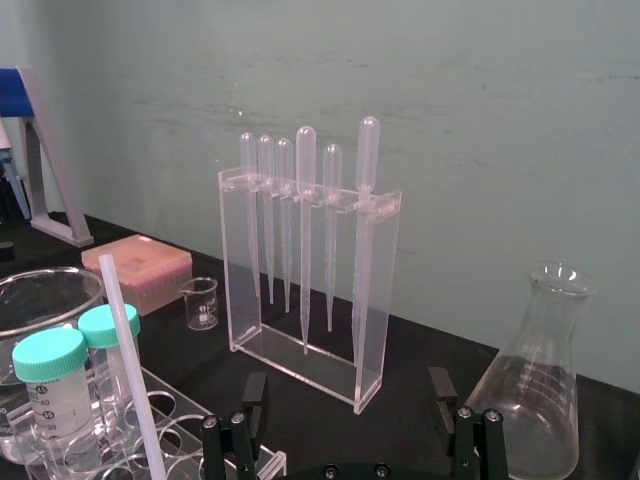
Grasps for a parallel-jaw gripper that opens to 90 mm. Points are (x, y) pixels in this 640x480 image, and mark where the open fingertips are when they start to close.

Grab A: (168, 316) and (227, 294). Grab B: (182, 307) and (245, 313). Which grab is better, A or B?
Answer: A

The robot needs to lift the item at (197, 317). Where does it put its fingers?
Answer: [[173, 323], [227, 292]]

